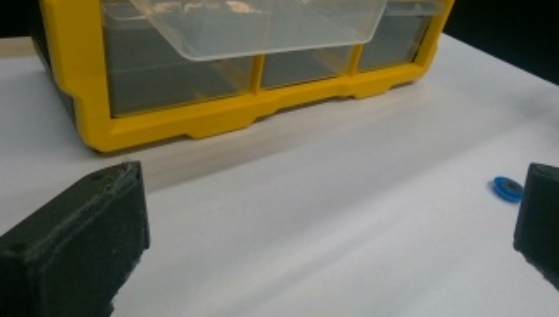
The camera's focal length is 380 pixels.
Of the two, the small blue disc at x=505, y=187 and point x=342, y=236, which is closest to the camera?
Point x=342, y=236
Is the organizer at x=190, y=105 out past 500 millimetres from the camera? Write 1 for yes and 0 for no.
0
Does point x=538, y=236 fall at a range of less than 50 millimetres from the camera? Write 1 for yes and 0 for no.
0
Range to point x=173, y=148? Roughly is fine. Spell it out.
Two hundred eighty-eight millimetres
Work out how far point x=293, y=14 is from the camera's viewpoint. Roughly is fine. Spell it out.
One hundred sixty-eight millimetres
